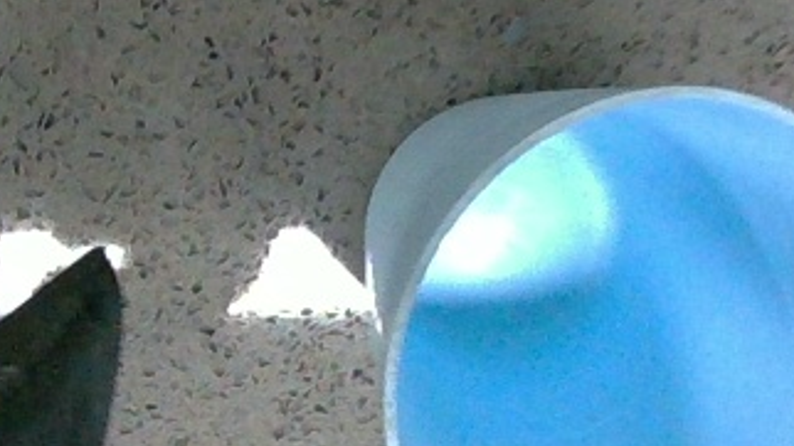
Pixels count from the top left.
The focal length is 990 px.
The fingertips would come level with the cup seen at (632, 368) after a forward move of 5.6 centimeters.
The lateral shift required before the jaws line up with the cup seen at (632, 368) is 3.4 centimeters right.
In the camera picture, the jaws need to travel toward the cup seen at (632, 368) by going down.
